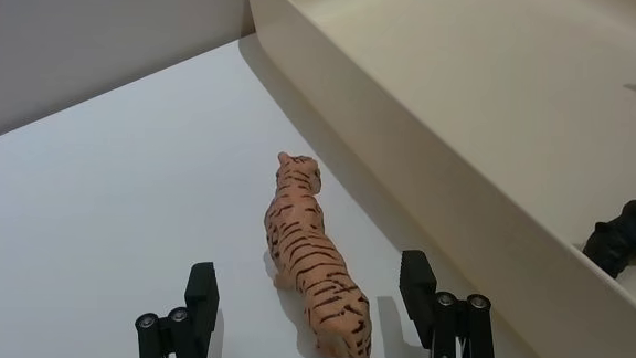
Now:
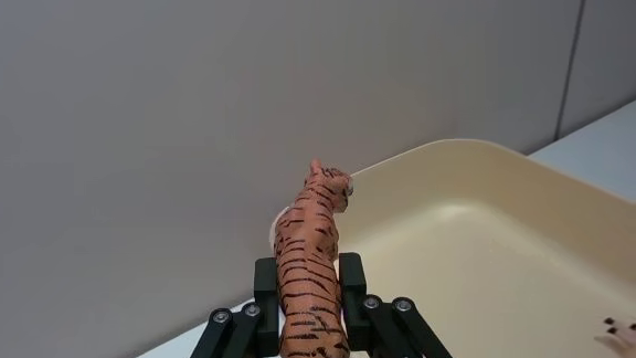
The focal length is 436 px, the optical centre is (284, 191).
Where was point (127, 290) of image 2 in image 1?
[54, 2]
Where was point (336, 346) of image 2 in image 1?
moved
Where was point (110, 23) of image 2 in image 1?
out of view
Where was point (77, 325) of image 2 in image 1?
out of view
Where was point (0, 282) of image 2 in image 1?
out of view
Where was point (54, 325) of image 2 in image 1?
out of view
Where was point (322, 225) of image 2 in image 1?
moved
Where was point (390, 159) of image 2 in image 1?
out of view
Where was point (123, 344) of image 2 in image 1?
[60, 87]
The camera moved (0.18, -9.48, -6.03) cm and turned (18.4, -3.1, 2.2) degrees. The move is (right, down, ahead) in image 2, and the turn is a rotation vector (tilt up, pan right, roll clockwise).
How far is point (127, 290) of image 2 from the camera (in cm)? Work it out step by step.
In image 1: (54, 2)
Lens distortion: small
With the camera's turn undone = (54, 2) rotated by (-18.4, 3.1, -2.2) degrees = (95, 163)
Disparity in y = 163 - 290 = -127 px
Pixels from centre = 163 - 191 = -28 px
Depth = (focal length * move down - pixels from centre * move ahead) / disparity = (436 * (-9.48) - (-28) * (-6.03)) / (-127) = (-4133.28 - 168.84) / (-127) = -4302.12 / (-127) = 33.9 cm
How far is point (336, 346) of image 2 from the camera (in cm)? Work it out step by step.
In image 1: it moved, so can't triangulate
Depth by eye: about 14.2 cm
